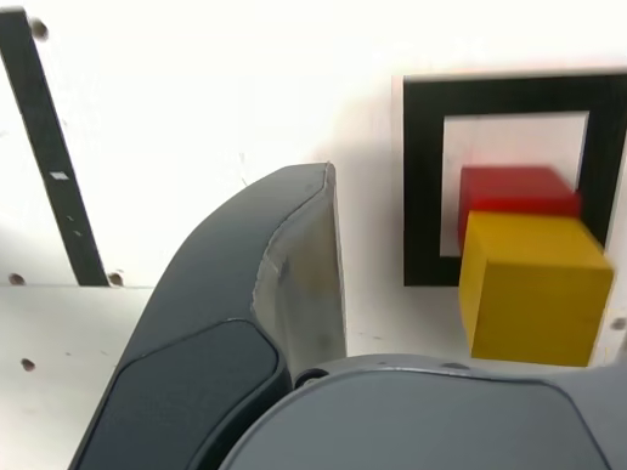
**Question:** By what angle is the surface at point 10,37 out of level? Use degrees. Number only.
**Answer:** 0

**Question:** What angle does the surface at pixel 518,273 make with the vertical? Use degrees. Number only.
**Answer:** 86

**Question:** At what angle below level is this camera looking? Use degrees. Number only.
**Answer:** 62

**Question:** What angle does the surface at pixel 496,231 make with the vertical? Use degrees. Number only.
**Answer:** 2

